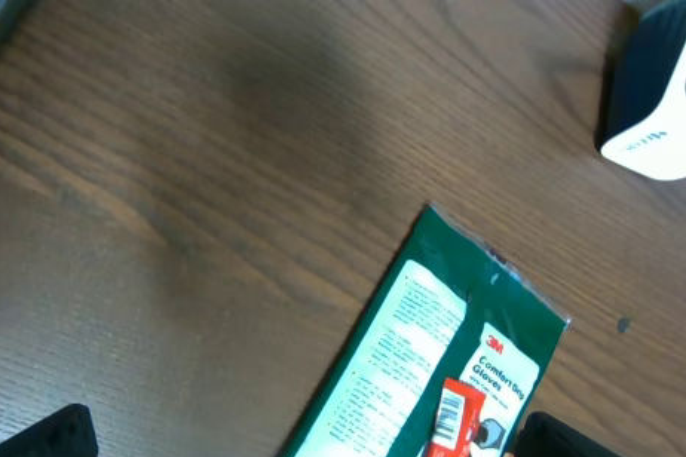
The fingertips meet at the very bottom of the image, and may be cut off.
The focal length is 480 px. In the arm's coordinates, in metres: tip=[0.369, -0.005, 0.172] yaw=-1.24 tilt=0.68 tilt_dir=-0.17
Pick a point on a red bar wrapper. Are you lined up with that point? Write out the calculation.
Red bar wrapper: at (462, 399)
Going straight down, the gripper lands at: (187, 367)
Offset right in the picture ≈ 0.167 m
Offset up in the picture ≈ -0.021 m
Picture right, in the arm's axes = (cos(yaw), sin(yaw)) = (cos(-1.24), sin(-1.24)) = (0.325, -0.946)
Picture up, in the arm's axes = (-sin(yaw), cos(yaw)) = (0.946, 0.325)
Move = offset right × picture right + offset up × picture up = 0.167 × (0.325, -0.946) + (-0.021) × (0.946, 0.325) = (0.034, -0.165) m
Goal = tip + move = (0.369, -0.005) + (0.034, -0.165) = (0.403, -0.170) m
Length of the move = √(0.034² + (-0.165)²) = 0.168 m
Lined up (within 0.02 m)? 0.168 ≥ 0.02, so no
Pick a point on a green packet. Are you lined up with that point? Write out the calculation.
Green packet: at (459, 321)
Going straight down, the gripper lands at: (187, 367)
Offset right in the picture ≈ 0.169 m
Offset up in the picture ≈ 0.028 m
Picture right, in the arm's axes = (cos(yaw), sin(yaw)) = (cos(-1.24), sin(-1.24)) = (0.325, -0.946)
Picture up, in the arm's axes = (-sin(yaw), cos(yaw)) = (0.946, 0.325)
Move = offset right × picture right + offset up × picture up = 0.169 × (0.325, -0.946) + 0.028 × (0.946, 0.325) = (0.081, -0.151) m
Goal = tip + move = (0.369, -0.005) + (0.081, -0.151) = (0.450, -0.156) m
Length of the move = √(0.081² + (-0.151)²) = 0.171 m
Lined up (within 0.02 m)? 0.171 ≥ 0.02, so no
